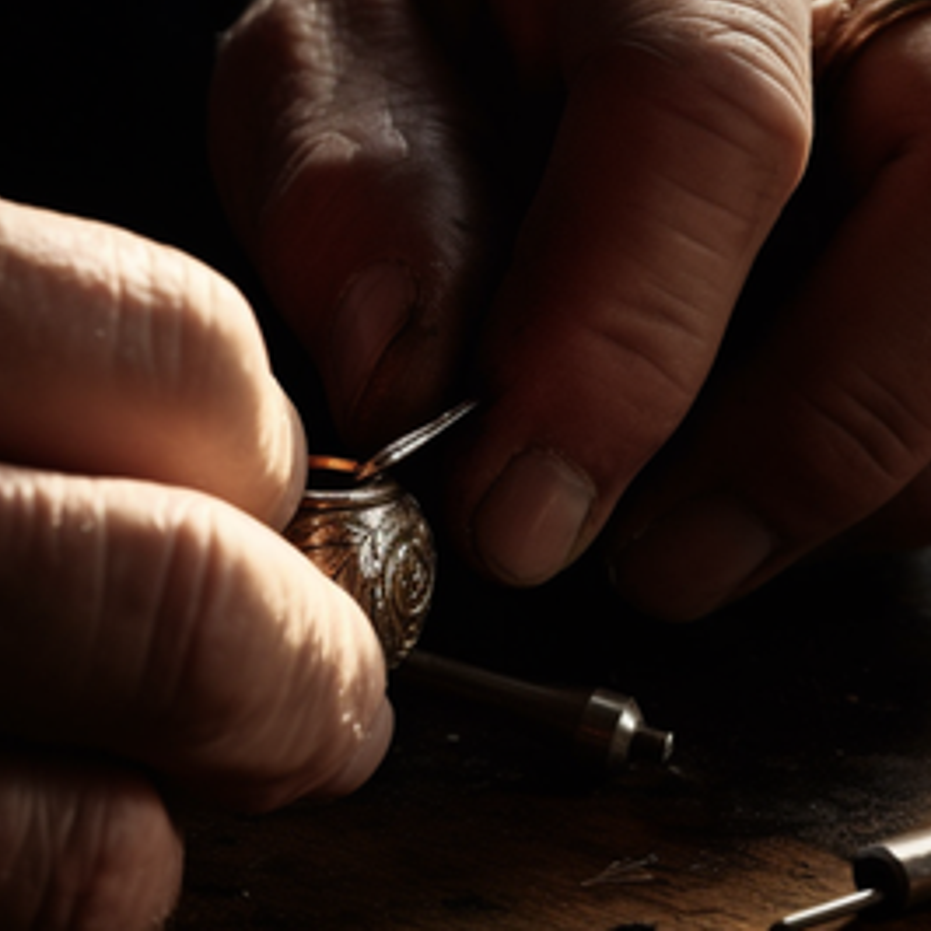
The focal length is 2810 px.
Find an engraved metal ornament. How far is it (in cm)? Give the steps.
Location: (376, 537)
Opposite edges: (365, 463), (390, 663)
Span in pixels = sqrt((390 - 365)^2 + (663 - 463)^2) = 202 px
Actual span ≈ 2.0 cm
Distance from the camera = focal length * actual span / span in pixels = 2810 * 2.0 / 202 = 27.8 cm
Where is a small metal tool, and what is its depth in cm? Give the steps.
Location: (551, 712)
Opposite edges: (404, 659), (670, 750)
Span in pixels = sqrt((670 - 404)^2 + (750 - 659)^2) = 281 px
Actual span ≈ 2.7 cm
Distance from the camera = focal length * actual span / span in pixels = 2810 * 2.7 / 281 = 27.0 cm
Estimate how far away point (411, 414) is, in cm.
29.9
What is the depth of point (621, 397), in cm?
29.5
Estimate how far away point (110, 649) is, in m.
0.225
